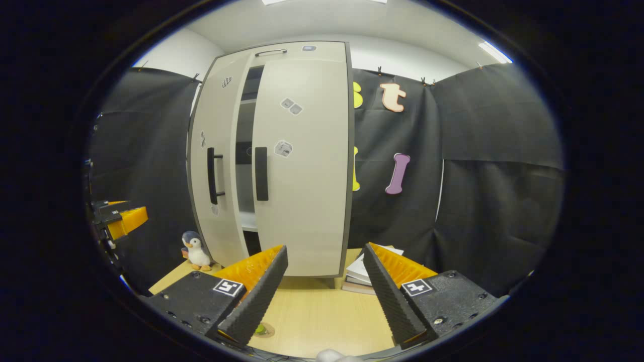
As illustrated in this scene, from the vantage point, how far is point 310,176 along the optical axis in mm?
408

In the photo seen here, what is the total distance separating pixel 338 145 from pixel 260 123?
21.2cm

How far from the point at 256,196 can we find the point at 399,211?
3.116ft

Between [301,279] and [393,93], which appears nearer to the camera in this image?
[301,279]

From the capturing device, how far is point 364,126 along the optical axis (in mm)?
961

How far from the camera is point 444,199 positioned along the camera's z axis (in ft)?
2.83

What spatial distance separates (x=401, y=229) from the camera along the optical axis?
1017 millimetres

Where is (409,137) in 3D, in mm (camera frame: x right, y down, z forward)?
(578, -358, 916)

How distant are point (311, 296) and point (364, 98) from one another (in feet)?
4.24

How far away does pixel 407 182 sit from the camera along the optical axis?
3.161 ft

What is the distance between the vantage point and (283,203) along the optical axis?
412 millimetres

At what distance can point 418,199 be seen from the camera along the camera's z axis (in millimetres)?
960

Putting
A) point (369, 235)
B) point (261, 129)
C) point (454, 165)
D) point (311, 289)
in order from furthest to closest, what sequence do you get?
1. point (369, 235)
2. point (454, 165)
3. point (311, 289)
4. point (261, 129)

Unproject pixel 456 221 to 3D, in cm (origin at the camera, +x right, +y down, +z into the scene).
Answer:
(85.8, 26.6, 73.8)

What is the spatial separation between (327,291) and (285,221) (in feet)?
1.27

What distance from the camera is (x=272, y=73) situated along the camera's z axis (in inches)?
12.89

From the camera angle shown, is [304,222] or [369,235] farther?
[369,235]

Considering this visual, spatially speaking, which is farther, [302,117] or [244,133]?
[244,133]

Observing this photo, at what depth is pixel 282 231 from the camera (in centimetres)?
42.9

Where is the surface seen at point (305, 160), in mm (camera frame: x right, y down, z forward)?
(-45, -69, 398)

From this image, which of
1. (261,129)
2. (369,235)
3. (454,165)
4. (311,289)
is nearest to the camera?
(261,129)

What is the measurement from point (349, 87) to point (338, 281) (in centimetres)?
80.2

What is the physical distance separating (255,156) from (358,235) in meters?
0.95
